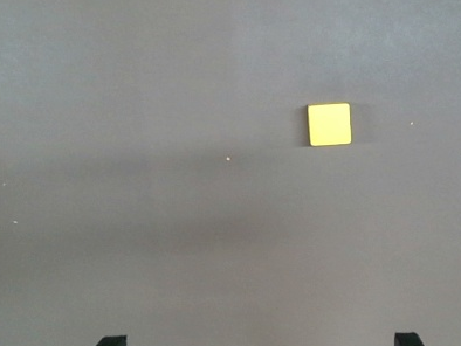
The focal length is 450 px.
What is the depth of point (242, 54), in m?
0.576
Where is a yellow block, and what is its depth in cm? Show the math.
Location: (329, 118)
Endpoints: (309, 125), (350, 123)
Size in the image = √((350 − 309)² + (125 − 123)²) = 41 px
Actual size ≈ 5.0 cm
Depth = focal length × actual size ÷ size in the image = 450 × 5.0 ÷ 41 = 54.9 cm
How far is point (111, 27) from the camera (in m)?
0.571
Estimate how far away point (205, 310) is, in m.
0.652
